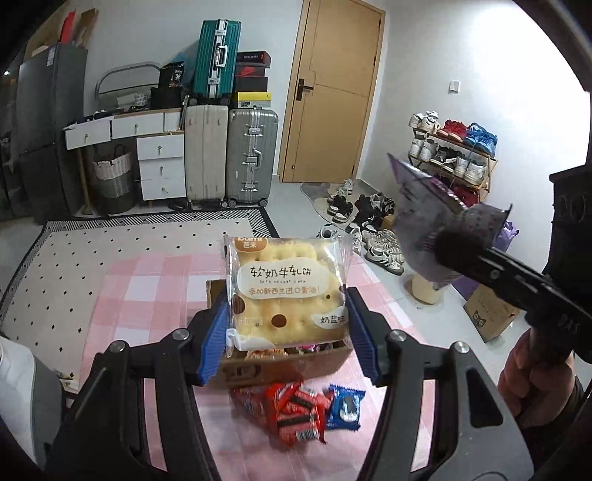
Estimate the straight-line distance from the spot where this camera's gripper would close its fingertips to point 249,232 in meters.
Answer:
1.368

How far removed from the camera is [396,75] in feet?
5.735

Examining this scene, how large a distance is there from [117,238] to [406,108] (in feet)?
8.654

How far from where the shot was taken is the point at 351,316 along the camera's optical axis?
0.098 m

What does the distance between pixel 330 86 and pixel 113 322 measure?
2367 millimetres

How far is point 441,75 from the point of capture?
4.169 feet

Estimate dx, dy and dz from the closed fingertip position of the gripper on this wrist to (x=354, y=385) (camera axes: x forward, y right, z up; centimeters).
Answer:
(20.5, 11.8, -24.7)

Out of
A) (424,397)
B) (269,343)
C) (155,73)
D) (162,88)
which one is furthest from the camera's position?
(155,73)

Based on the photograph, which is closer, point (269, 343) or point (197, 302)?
point (269, 343)

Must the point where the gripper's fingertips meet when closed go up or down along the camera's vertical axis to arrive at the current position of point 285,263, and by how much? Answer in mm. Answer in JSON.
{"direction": "up", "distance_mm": 18}

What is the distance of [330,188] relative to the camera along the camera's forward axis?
91.88 inches

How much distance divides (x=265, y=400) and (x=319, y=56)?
7.847ft

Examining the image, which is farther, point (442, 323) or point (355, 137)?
point (355, 137)

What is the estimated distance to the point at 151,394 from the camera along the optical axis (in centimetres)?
25.5

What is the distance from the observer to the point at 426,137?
134.9 centimetres

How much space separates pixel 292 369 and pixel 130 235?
4.715 ft

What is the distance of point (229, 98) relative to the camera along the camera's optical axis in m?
1.367

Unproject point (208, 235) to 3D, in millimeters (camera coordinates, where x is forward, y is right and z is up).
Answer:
(1384, -513, -27)

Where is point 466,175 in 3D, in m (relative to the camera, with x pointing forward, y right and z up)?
(1.074, 1.098, 0.349)

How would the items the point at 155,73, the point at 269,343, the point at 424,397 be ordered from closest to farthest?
1. the point at 269,343
2. the point at 424,397
3. the point at 155,73

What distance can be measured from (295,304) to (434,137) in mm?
1739

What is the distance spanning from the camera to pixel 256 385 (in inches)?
11.82

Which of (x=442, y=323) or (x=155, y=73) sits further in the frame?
(x=155, y=73)

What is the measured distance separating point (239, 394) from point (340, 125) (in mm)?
2415

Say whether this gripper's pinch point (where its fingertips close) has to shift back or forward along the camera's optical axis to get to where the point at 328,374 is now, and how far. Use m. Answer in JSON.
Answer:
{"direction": "forward", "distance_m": 0.220}

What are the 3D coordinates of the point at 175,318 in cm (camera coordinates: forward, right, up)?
(40.3, -23.4, -17.9)

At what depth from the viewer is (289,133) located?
2064 mm
